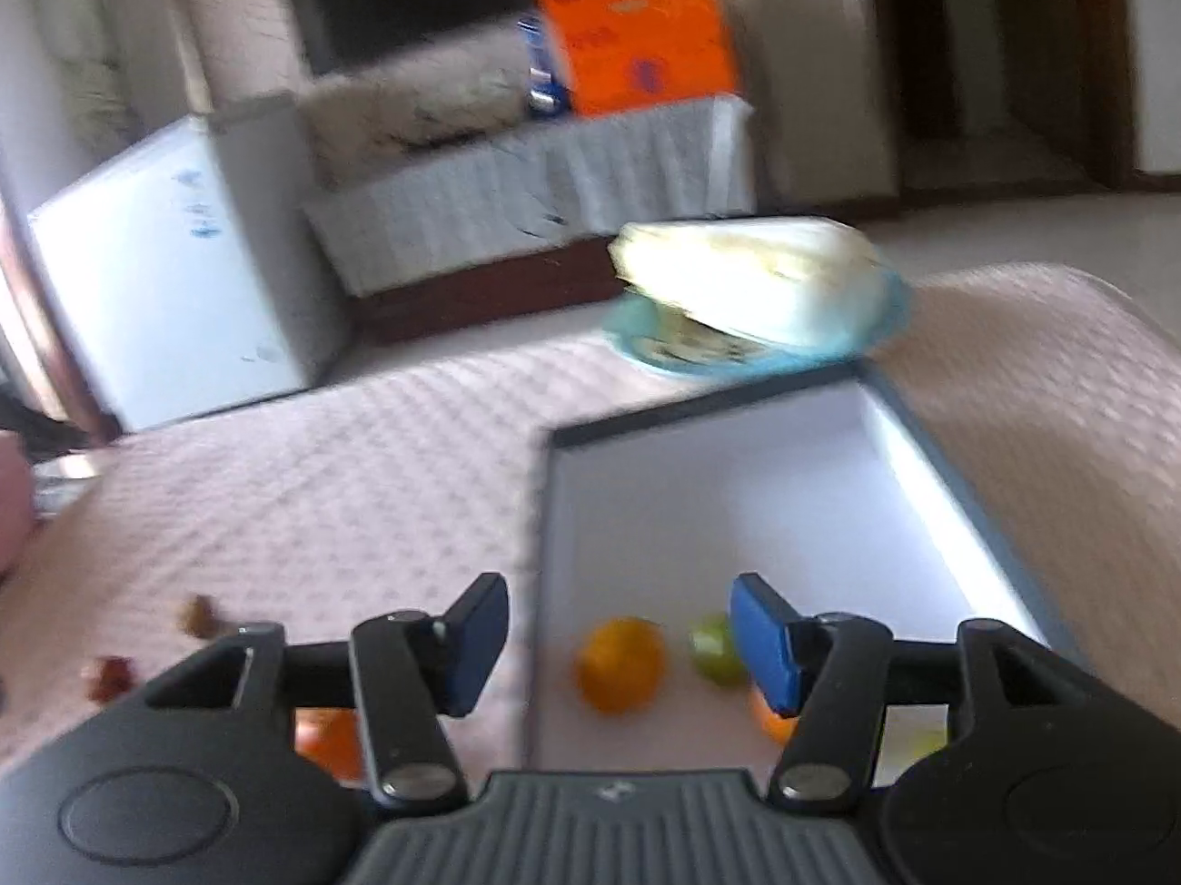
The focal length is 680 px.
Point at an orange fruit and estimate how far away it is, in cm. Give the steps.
Position in the image: (620, 661)
Endpoints: (575, 665), (665, 665)
Size in pixels = 665 - 575 = 90 px
Physical size: about 3.2 cm
Depth = focal length * physical size / size in pixels = 680 * 3.2 / 90 = 24.2 cm
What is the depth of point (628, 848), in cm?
4.8
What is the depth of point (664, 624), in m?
0.268
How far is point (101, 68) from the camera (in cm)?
170.1
